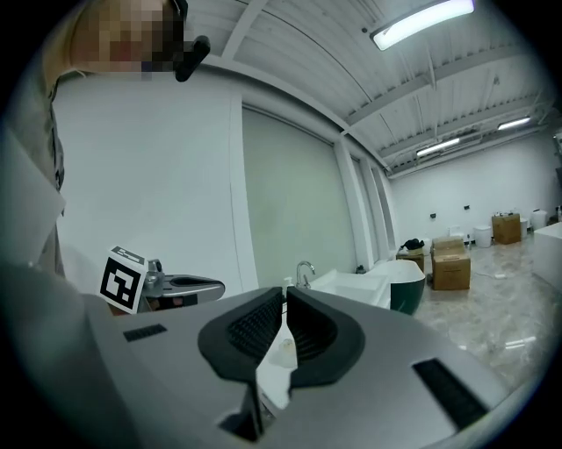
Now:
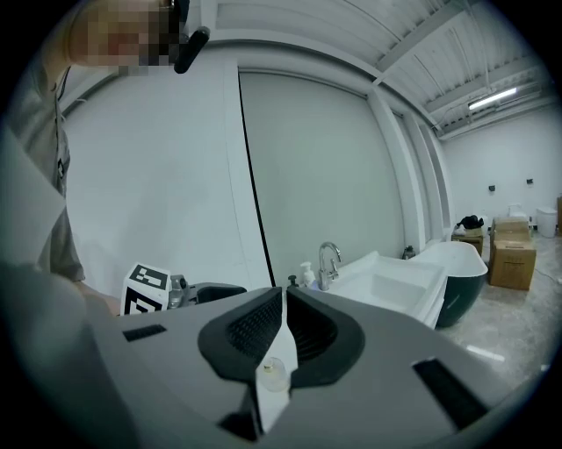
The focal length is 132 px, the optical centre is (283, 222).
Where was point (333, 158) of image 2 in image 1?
[303, 196]
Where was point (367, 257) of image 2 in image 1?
[328, 273]
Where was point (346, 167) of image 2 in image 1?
[312, 204]
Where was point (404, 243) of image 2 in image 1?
[355, 263]
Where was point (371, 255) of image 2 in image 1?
[331, 272]
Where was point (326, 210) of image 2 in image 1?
[297, 237]
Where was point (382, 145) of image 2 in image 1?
[340, 185]
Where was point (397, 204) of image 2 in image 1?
[349, 233]
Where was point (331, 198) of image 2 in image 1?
[301, 228]
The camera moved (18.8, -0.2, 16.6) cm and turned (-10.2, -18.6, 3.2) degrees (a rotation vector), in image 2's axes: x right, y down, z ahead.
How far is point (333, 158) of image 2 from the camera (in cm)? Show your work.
Same point in image 1: (303, 196)
Lens distortion: too large to triangulate
Estimated depth ≈ 92.7 cm
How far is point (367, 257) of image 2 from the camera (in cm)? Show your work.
Same point in image 1: (328, 273)
Lens distortion: too large to triangulate
Estimated depth ≈ 80.5 cm
